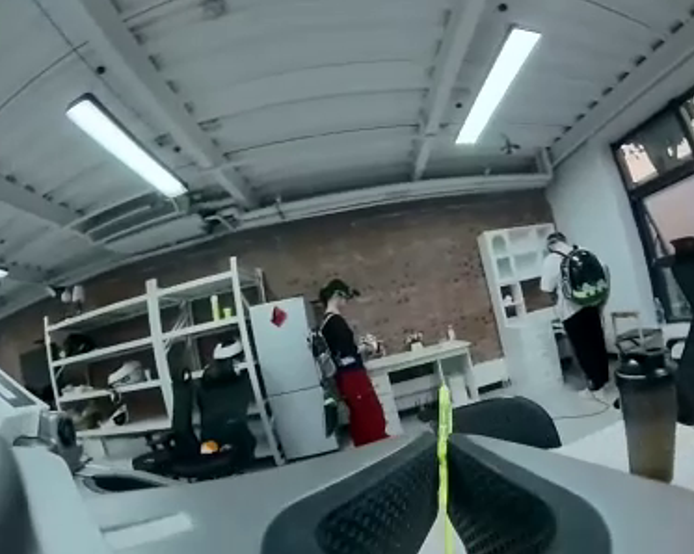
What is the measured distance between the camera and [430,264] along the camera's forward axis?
3186mm

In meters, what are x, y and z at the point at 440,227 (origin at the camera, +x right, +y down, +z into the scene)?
(1.086, -0.608, 3.237)

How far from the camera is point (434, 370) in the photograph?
9.335 feet

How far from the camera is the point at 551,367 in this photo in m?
2.23

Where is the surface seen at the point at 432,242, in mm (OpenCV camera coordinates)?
(989, -418, 3222)

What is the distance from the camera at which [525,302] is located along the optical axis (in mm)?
2802

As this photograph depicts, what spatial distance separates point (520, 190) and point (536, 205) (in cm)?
31.0

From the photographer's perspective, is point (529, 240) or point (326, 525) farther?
point (529, 240)

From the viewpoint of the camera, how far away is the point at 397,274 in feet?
10.55

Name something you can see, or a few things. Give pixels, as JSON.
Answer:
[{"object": "stick", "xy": [447, 538]}]

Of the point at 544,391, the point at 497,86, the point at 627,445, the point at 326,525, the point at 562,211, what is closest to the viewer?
the point at 326,525

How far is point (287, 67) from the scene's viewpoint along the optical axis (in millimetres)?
1768

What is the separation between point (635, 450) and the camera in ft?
0.69

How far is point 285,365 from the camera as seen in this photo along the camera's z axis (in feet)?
8.65

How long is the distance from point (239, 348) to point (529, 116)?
3.68 m

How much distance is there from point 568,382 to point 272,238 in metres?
3.69

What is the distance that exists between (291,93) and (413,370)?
2.79 meters

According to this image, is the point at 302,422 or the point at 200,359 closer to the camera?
the point at 302,422
